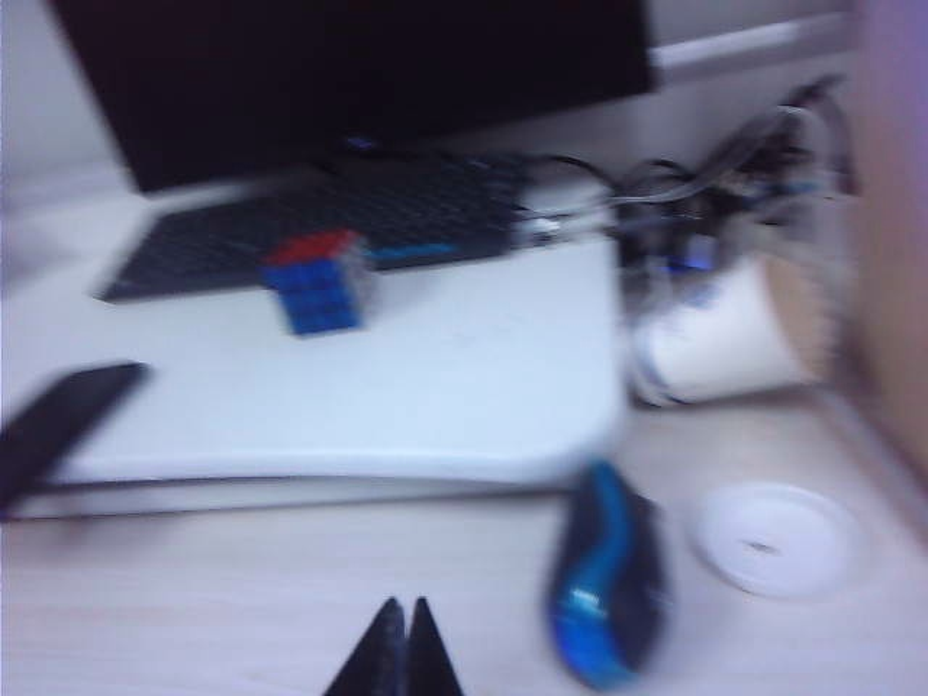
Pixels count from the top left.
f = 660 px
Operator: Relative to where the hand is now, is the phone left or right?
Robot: left
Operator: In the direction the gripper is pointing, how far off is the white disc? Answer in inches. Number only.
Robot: 6.1
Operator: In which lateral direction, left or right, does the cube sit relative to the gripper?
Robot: left
